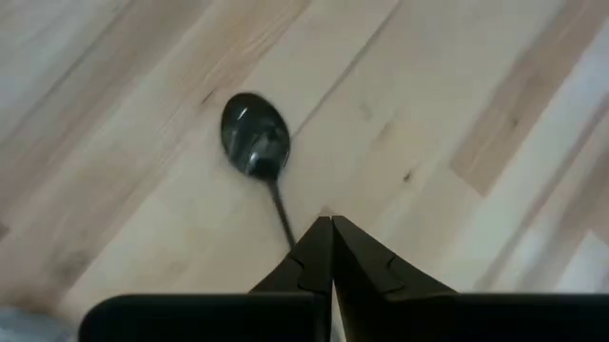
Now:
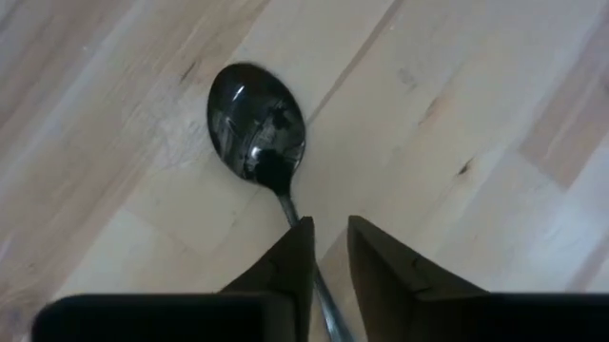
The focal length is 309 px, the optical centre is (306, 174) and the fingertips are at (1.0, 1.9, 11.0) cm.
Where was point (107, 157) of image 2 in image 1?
[143, 157]
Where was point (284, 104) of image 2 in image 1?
[276, 123]
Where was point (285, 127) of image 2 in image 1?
[276, 140]
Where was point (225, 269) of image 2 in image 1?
[228, 242]
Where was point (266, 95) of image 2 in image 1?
[263, 116]
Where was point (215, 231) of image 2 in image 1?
[221, 213]
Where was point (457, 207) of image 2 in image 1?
[402, 205]
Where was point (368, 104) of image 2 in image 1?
[337, 126]
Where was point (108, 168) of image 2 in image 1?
[143, 165]
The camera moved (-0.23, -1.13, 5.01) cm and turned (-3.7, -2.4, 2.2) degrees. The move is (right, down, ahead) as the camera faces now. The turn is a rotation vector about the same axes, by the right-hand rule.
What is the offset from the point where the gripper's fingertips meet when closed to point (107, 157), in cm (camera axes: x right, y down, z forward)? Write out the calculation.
In image 1: (143, 157)
Lens distortion: small
With the camera's turn undone = (143, 157) rotated by (3.7, 2.4, -2.2) degrees = (158, 143)
Parallax in x = 158 - 107 = 51 px
Pixels from centre = 158 - 306 = -148 px
Depth = (focal length · move right - pixels from centre · move ahead) / parallax = (309 · (-0.23) - (-148) · 5.01) / 51 = (-71.07 - (-741.48)) / 51 = 670.41 / 51 = 13.1 cm
Right of the camera = (x - centre x) · depth / focal length = (107 - 306) · 13.1 / 309 = -8.4 cm
Down from the camera = (y - centre y) · depth / focal length = (157 - 174) · 13.1 / 309 = -0.7 cm
From the fingertips = (right, down, depth) - fingertips = (-8.4, -0.7, 13.1) - (1.0, 1.9, 11.0) = (-9.4, -2.6, 2.1) cm
If I closed now, would that point be between the fingertips? no
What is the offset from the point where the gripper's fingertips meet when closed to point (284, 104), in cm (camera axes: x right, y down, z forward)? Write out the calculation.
In image 1: (276, 123)
Lens distortion: small
With the camera's turn undone = (276, 123) rotated by (3.7, 2.4, -2.2) degrees = (286, 103)
Parallax in x = 286 - 284 = 2 px, too small to triangulate
Depth ≈ 13.0 cm
Right of the camera = (x - centre x) · depth / focal length = (284 - 306) · 13.0 / 309 = -0.9 cm
Down from the camera = (y - centre y) · depth / focal length = (104 - 174) · 13.0 / 309 = -2.9 cm
From the fingertips = (right, down, depth) - fingertips = (-0.9, -2.9, 13.0) - (1.0, 1.9, 11.0) = (-1.9, -4.8, 2.0) cm
If I closed now, would that point be between the fingertips? no
